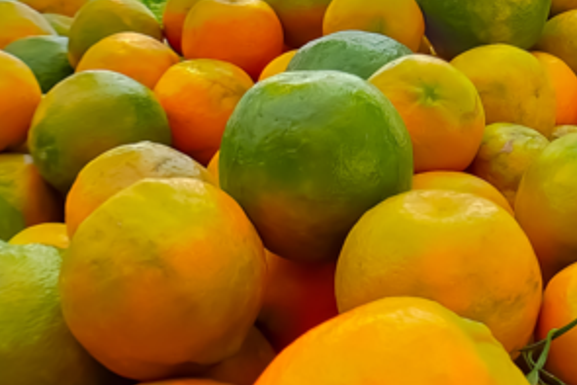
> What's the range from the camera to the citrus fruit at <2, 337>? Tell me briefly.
That's 31.3 centimetres.
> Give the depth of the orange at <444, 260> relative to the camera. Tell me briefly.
Somewhere near 30.0 centimetres.
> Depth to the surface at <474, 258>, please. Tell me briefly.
30.1 centimetres or so.
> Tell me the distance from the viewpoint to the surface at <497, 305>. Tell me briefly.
30.3 centimetres, roughly.
